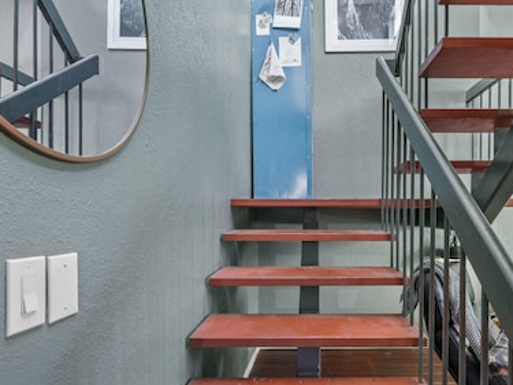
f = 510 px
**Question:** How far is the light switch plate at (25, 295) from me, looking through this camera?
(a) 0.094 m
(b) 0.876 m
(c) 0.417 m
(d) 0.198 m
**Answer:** (b)

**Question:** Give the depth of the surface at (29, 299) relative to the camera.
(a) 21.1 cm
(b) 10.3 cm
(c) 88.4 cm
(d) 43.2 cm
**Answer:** (c)

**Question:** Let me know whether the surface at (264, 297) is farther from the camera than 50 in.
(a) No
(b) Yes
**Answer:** (b)

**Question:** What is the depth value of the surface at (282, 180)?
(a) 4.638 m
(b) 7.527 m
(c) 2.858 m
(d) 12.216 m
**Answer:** (c)

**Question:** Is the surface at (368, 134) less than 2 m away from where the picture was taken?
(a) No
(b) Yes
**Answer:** (a)

